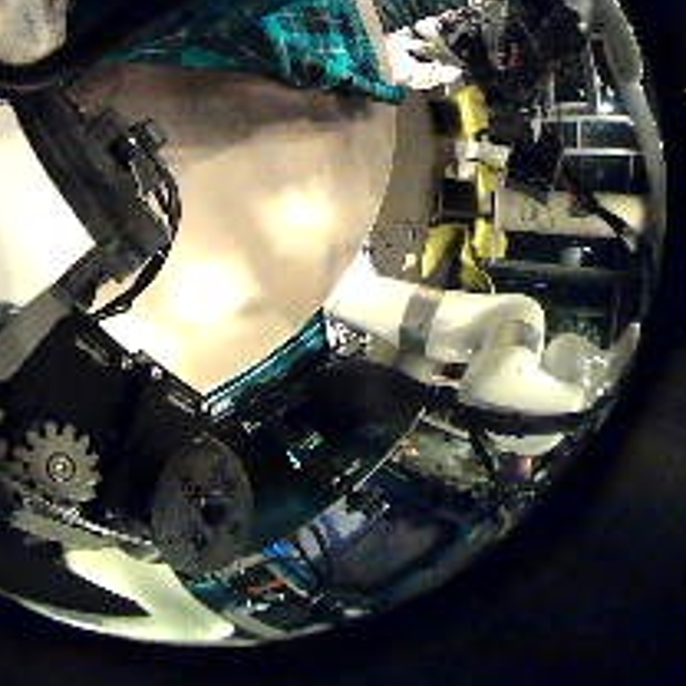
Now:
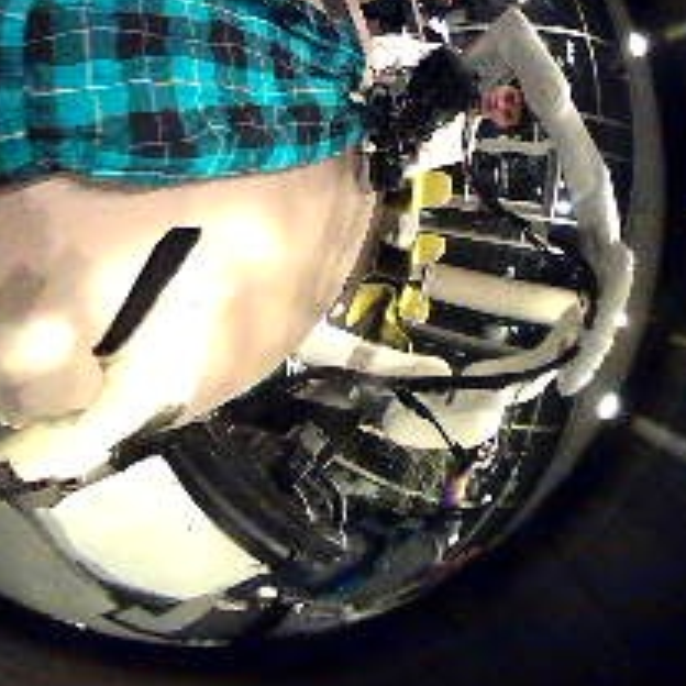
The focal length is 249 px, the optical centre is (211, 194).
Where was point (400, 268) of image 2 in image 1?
[468, 203]
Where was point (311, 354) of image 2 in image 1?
[354, 315]
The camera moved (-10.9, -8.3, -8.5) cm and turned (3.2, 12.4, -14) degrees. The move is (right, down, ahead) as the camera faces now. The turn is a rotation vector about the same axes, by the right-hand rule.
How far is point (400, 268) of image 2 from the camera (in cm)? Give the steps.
Same point in image 1: (468, 203)
Lens distortion: too large to triangulate
Depth by eye: about 261.3 cm
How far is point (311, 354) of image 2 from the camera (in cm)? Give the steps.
Same point in image 1: (354, 315)
Lens distortion: too large to triangulate
Depth by eye: about 42.4 cm
